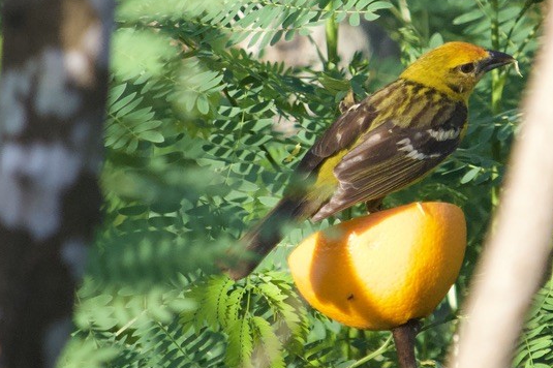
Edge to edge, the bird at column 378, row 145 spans 5.0 centimetres.
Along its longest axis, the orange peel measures 7.3 centimetres.
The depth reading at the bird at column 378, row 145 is 69.7 centimetres.
